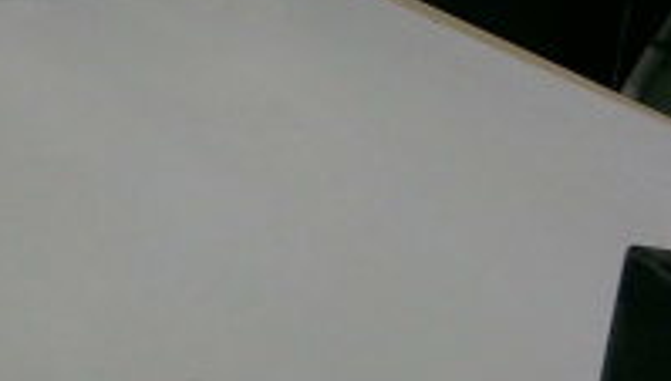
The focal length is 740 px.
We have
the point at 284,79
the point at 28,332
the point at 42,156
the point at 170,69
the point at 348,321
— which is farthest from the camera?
the point at 284,79

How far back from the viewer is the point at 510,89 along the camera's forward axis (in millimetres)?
440

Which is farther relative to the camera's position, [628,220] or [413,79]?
[413,79]

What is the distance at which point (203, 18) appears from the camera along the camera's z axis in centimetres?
40.1

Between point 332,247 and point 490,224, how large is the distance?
0.08 m

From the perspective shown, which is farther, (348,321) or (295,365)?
(348,321)

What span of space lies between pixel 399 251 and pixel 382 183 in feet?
0.15

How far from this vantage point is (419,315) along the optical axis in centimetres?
24.1

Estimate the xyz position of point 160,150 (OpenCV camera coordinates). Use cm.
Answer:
(-6.8, -1.6, 27.6)

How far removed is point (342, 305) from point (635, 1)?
6.017 feet

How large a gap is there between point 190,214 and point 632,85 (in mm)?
1644

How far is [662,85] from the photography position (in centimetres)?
171.9

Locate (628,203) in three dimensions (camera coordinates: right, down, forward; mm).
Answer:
(128, 7, 356)

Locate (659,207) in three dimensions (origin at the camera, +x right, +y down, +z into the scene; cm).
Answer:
(14.2, 0.8, 36.1)

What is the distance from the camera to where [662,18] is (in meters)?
1.81

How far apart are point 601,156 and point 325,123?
14.6 cm

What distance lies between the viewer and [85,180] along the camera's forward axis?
245 mm

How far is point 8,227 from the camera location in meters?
0.21

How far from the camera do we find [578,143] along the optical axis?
39.7 cm

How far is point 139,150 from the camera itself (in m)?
0.27

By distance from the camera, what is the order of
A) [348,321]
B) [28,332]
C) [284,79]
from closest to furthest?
1. [28,332]
2. [348,321]
3. [284,79]

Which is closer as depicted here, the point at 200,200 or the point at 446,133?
the point at 200,200

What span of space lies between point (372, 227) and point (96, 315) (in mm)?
115
